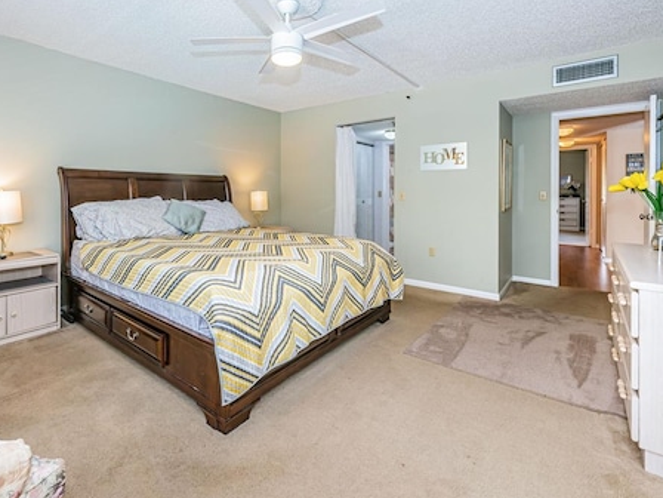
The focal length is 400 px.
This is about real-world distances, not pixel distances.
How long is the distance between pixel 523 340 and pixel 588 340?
1.61 ft

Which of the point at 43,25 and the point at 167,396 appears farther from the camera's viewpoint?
the point at 43,25

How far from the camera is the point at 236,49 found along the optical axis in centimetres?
345

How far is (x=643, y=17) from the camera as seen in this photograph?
3.33 meters

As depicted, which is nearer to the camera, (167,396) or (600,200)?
(167,396)

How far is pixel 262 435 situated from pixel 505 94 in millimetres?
4149

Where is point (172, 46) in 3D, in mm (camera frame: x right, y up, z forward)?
(-1400, 1760, 3288)

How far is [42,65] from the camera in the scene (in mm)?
3174

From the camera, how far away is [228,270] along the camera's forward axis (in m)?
2.16

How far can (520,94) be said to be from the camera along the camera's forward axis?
4.38 metres

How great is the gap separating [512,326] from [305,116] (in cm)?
387

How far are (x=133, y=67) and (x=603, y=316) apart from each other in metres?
5.14

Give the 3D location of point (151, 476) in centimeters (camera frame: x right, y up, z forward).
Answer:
(-79, -99, 161)

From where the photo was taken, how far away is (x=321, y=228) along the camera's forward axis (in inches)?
230

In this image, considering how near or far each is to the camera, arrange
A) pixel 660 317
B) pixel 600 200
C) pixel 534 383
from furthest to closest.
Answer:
pixel 600 200 → pixel 534 383 → pixel 660 317

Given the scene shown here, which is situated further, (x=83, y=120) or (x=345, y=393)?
(x=83, y=120)

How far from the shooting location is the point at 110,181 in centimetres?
371

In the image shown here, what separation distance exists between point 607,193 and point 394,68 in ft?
17.8

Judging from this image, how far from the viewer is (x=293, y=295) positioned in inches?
89.1

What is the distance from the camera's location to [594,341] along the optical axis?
343 centimetres

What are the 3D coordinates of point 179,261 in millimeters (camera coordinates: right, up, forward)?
(-952, -79, 2341)

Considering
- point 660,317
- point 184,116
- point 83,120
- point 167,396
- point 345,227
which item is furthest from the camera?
point 345,227

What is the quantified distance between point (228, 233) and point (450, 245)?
8.67 feet
